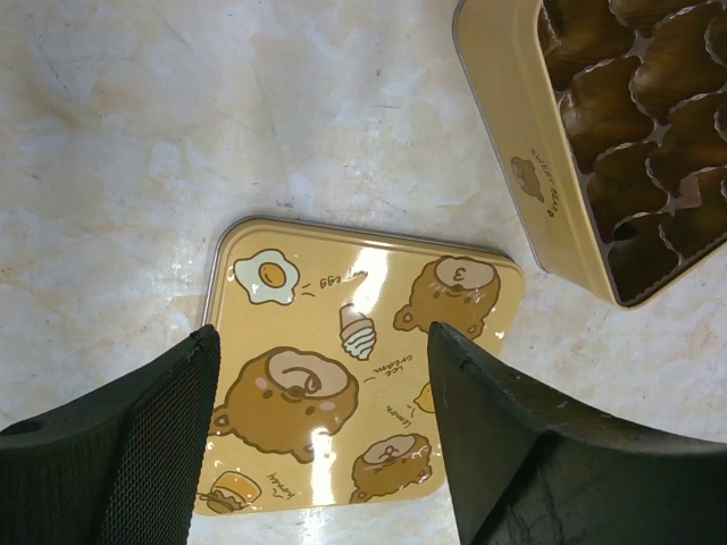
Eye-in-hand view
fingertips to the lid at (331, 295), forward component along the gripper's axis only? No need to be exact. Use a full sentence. The forward offset of the lid at (331, 295) from the gripper's fingertips along the tool axis is 0.08 meters.
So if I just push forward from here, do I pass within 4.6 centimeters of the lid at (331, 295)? no
